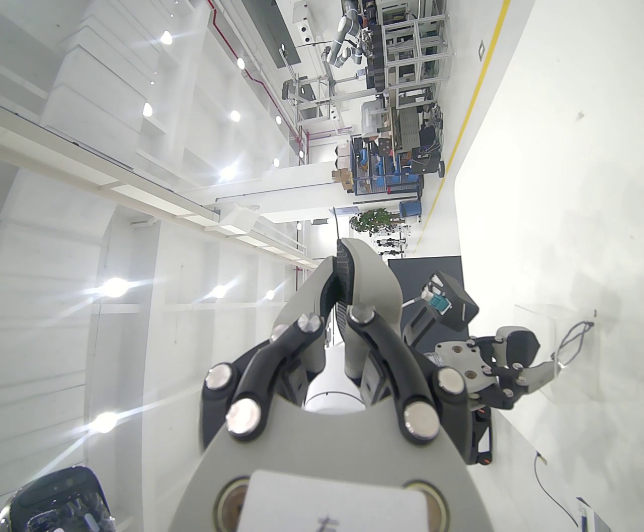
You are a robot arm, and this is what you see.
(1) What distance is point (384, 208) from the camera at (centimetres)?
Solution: 510.1 cm
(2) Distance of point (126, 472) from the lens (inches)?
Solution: 97.9 in
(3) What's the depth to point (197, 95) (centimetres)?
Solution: 355.2 cm
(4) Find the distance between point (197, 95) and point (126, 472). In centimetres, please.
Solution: 524.0 cm
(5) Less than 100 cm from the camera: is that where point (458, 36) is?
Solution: No
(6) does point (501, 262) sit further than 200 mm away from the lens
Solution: Yes
